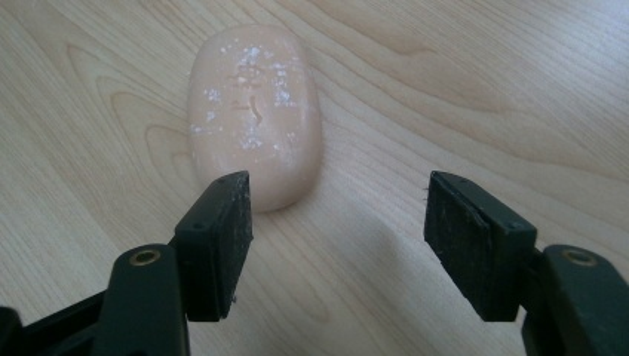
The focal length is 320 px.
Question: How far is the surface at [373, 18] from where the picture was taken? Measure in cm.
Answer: roughly 17.3 centimetres

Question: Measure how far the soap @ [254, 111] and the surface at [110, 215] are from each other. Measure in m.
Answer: roughly 0.085 metres

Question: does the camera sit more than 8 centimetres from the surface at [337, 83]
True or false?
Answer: true

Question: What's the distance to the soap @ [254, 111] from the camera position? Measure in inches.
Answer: roughly 5.1 inches

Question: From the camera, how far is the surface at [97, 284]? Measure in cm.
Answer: roughly 13.9 centimetres

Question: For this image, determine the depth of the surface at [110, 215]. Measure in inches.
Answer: roughly 5.8 inches

